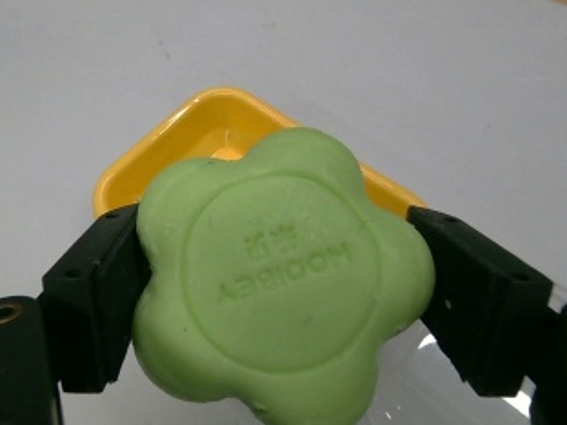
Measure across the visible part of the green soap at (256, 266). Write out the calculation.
Real size ≈ 5.5 cm
Edge pixels: (138, 225), (411, 321)
Size in pixels = sqrt((411 - 138)^2 + (321 - 225)^2) = 289 px
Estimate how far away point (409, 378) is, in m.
0.160
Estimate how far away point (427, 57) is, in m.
0.242
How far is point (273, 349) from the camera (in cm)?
6.8
